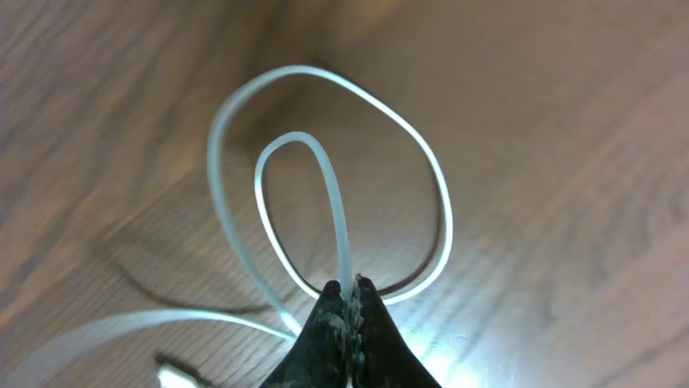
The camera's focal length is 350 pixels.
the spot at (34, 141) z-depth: 16.7 centimeters
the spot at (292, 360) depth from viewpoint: 6.2 centimeters
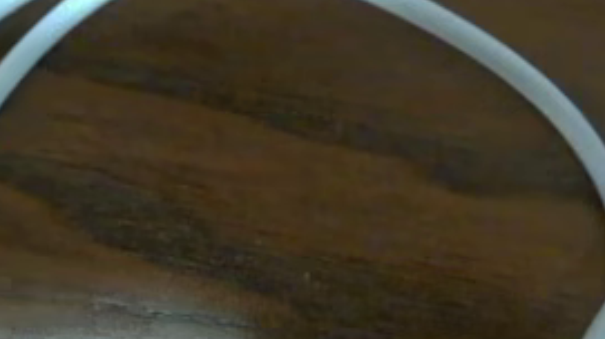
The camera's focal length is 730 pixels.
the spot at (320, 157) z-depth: 9.1 centimeters
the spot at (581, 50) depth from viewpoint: 9.3 centimeters
